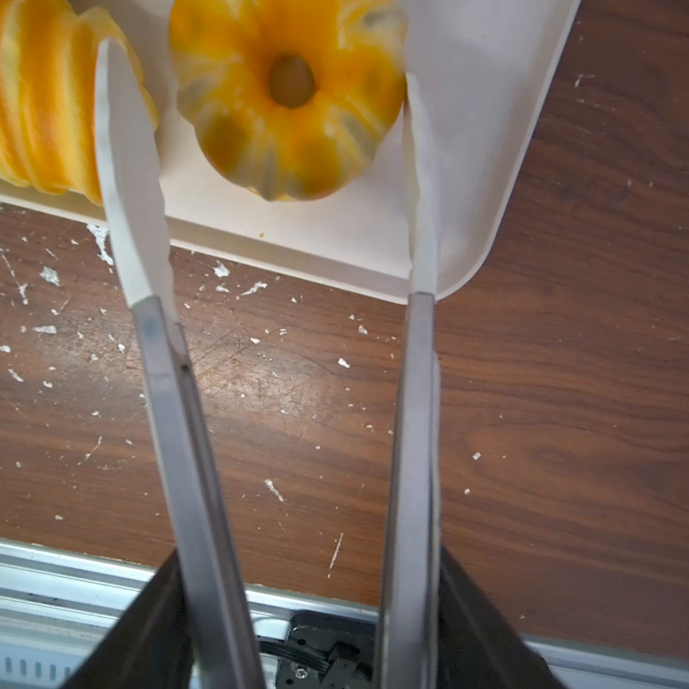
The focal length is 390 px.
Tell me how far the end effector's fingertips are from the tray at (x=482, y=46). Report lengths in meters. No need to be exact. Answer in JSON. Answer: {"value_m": 0.22}
